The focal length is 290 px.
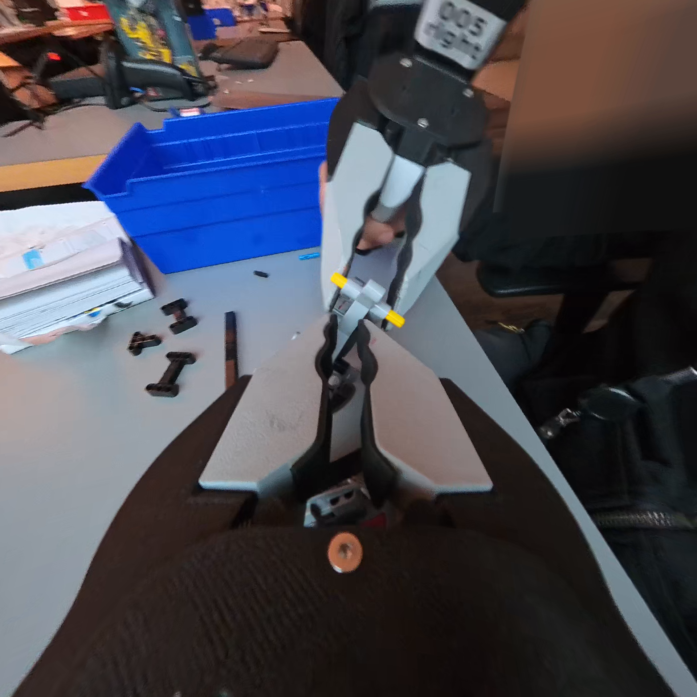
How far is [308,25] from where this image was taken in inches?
80.48

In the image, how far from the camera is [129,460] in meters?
0.200

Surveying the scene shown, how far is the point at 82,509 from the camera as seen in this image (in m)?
0.182

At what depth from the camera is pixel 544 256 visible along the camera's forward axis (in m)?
0.339

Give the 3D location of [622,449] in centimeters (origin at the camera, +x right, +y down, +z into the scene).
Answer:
(17.8, 6.6, 19.0)

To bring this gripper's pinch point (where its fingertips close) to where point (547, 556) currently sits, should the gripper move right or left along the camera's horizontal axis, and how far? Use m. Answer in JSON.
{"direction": "right", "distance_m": 0.036}

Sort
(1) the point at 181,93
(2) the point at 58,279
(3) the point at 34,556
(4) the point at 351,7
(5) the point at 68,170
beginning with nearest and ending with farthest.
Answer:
1. (3) the point at 34,556
2. (2) the point at 58,279
3. (5) the point at 68,170
4. (1) the point at 181,93
5. (4) the point at 351,7

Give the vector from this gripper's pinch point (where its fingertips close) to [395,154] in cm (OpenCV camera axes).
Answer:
(2.8, -9.9, 1.9)

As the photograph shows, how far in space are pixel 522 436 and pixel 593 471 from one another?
52 mm

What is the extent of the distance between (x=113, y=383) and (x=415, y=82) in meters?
0.304

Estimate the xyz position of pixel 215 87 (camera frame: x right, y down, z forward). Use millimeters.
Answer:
(-299, -588, 659)

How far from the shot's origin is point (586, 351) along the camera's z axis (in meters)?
0.285

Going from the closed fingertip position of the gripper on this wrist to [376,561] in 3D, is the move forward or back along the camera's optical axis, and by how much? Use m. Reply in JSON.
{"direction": "back", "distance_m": 0.103}

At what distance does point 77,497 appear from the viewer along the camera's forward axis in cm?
18.7

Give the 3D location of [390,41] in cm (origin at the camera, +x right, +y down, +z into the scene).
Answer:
(11.3, -83.2, 79.3)

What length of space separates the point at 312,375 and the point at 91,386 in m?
0.250

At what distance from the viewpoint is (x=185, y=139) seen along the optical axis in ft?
1.317

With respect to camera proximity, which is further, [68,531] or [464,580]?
[68,531]

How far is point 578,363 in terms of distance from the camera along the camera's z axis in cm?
27.9

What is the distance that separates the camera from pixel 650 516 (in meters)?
0.159

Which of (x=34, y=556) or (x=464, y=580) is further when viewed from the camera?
(x=34, y=556)

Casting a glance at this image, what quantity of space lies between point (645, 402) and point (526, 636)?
0.227 metres

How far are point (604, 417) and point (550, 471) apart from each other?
0.067 meters

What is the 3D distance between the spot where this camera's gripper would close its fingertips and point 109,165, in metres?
0.318

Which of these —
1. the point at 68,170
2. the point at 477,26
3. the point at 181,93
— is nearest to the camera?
the point at 477,26

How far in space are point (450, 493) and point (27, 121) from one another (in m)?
0.923

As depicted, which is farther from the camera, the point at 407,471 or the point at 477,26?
the point at 477,26
